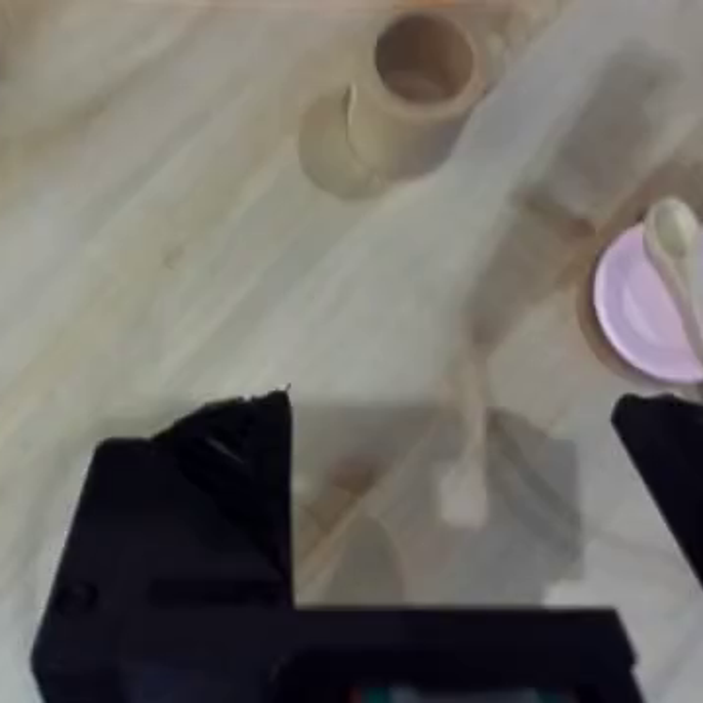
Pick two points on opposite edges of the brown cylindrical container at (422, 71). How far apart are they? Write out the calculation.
Physical span ≈ 5.4 cm
Edges: (358, 59), (463, 124)
Span in the image = √((463 - 358)² + (124 - 59)²) = 123 px
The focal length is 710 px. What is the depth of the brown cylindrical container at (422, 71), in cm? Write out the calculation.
Depth = focal length · physical span / span in the image = 710 · 5.4 / 123 = 31.2 cm
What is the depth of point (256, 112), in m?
0.37
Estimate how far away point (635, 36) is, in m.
0.38
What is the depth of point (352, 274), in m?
0.35
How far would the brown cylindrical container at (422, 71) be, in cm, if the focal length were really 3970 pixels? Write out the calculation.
Depth = focal length · physical span / span in the image = 3970 · 5.4 / 123 = 174.3 cm
